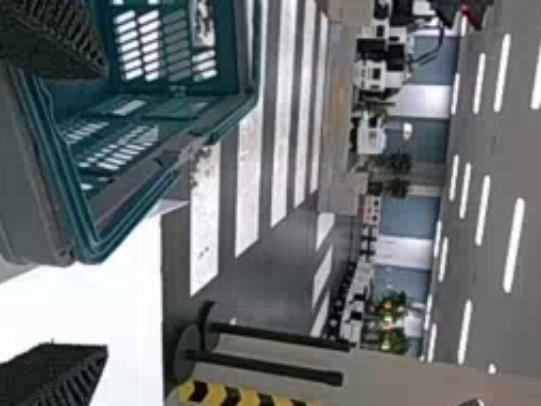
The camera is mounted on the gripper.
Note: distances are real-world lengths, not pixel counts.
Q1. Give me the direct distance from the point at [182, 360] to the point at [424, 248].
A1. About 12.851 m

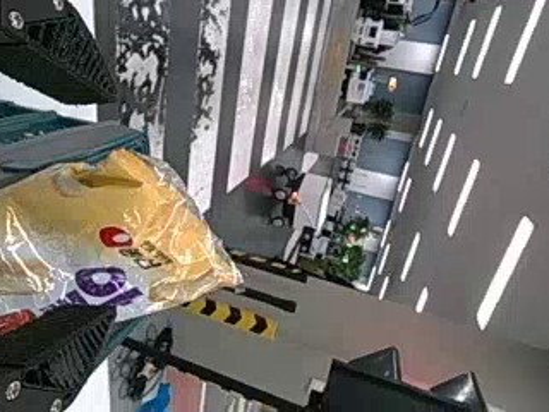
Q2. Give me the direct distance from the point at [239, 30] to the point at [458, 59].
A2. About 8.804 m

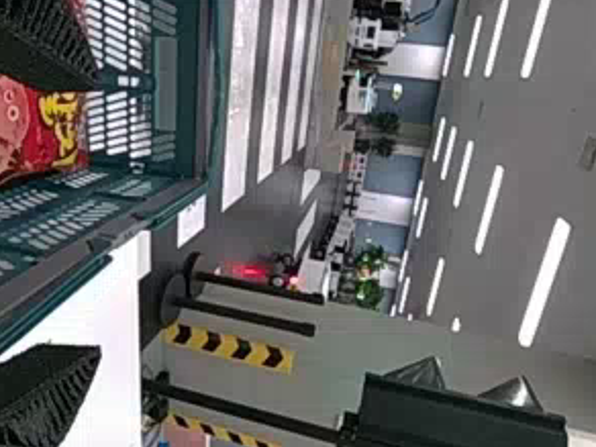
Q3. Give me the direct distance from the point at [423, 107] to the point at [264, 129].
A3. About 10.780 m

